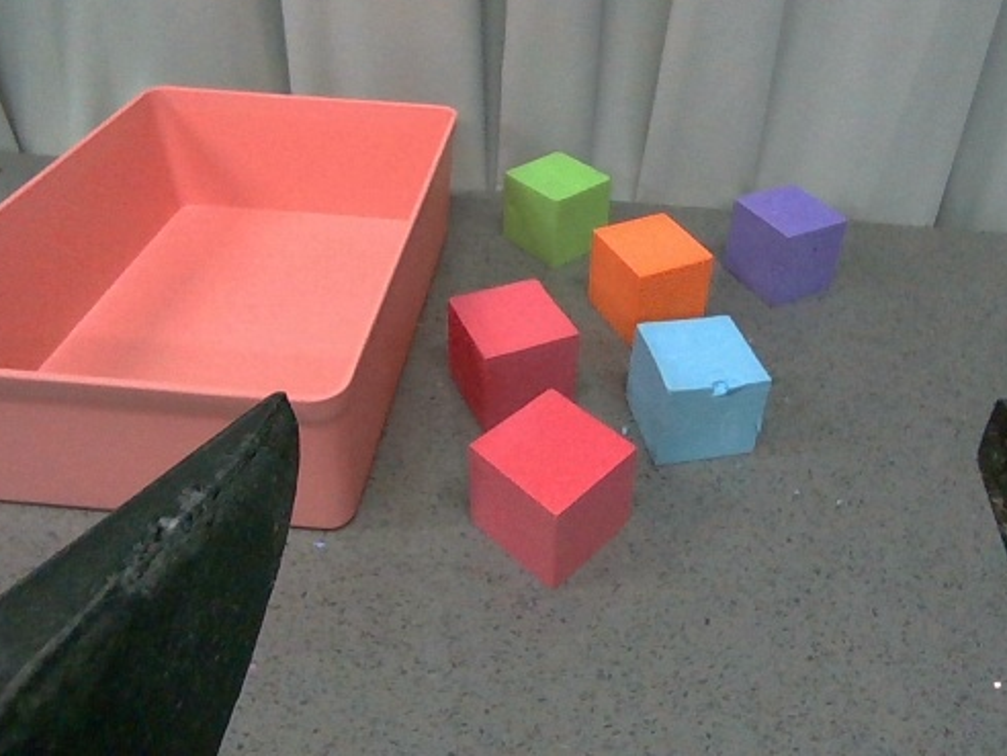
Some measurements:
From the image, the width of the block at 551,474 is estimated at 8.2 centimeters.
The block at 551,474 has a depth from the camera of 38.0 centimeters.
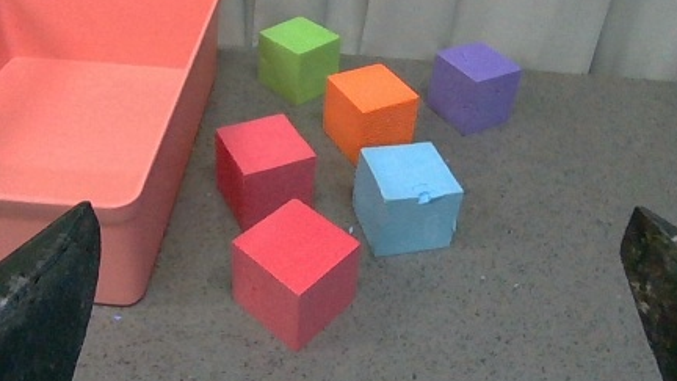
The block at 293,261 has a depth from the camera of 38.1 centimeters.
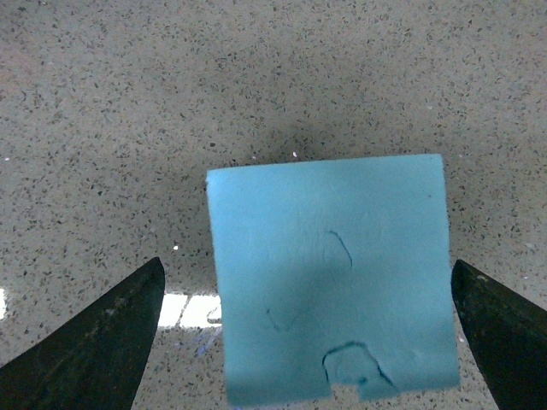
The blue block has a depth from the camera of 8.2 centimeters.
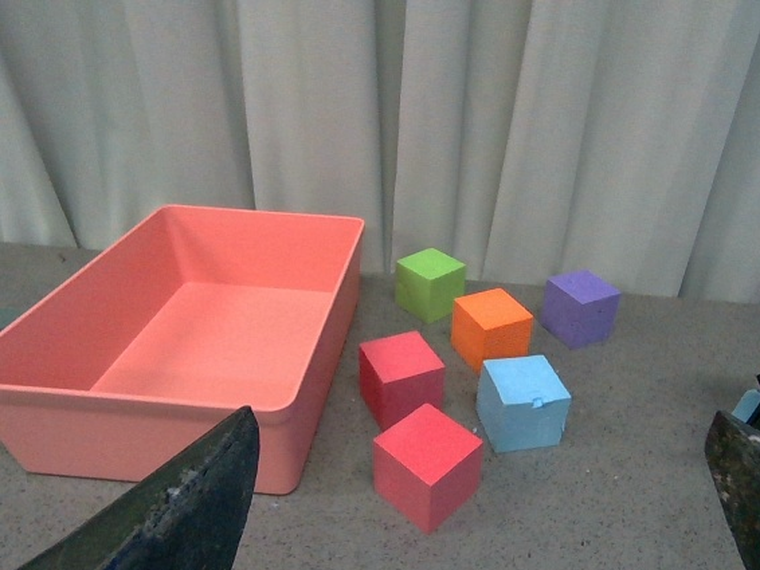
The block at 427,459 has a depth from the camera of 37.9 centimeters.
